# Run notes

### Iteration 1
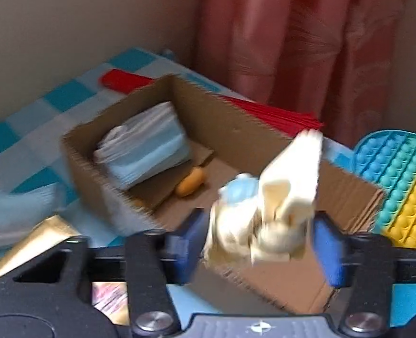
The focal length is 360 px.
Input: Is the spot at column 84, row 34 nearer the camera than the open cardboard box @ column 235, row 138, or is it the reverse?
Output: open cardboard box @ column 235, row 138
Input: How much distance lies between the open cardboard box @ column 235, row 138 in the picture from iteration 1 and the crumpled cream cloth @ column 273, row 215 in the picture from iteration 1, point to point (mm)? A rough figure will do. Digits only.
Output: 206

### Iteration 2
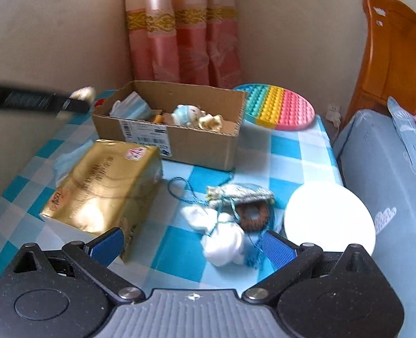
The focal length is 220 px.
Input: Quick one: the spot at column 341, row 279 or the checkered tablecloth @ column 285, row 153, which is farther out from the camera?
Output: checkered tablecloth @ column 285, row 153
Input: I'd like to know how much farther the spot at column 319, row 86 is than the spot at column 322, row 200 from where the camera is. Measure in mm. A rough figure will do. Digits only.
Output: 807
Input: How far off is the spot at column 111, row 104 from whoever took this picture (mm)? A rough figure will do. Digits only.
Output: 339
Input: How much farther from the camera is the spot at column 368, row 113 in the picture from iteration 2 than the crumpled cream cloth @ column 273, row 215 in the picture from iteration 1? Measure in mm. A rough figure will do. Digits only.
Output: 634
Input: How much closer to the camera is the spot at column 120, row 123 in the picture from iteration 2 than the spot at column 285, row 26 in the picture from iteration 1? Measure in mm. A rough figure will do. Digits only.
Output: 161
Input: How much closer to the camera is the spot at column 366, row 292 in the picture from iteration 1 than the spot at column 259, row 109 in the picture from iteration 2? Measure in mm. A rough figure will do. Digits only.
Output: 359
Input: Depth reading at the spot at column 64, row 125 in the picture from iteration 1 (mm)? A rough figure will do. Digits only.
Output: 379
